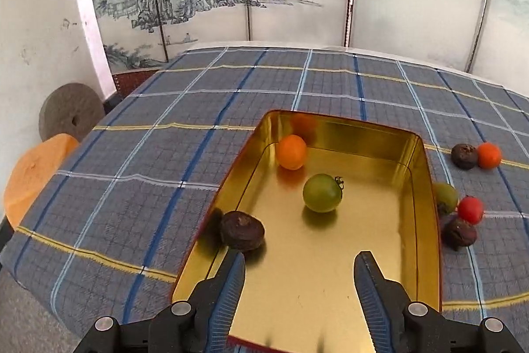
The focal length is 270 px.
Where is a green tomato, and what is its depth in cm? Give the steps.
Location: (322, 192)
Edges: (302, 189), (342, 197)
Size in pixels = √((342 - 302)² + (197 - 189)²) = 41 px
True size ≈ 3.6 cm
Depth = focal length · true size / size in pixels = 270 · 3.6 / 41 = 23.7 cm
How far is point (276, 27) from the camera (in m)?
1.008
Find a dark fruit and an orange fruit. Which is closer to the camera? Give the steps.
Dark fruit: pixel (241, 230), depth ≈ 21.3 cm
Orange fruit: pixel (290, 151), depth ≈ 27.9 cm
Compare the depths: 21.3 < 27.9
Closer to the camera: dark fruit
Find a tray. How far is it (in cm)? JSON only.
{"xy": [300, 307], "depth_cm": 19.7}
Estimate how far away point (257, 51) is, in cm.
57.4
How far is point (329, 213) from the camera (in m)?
0.260
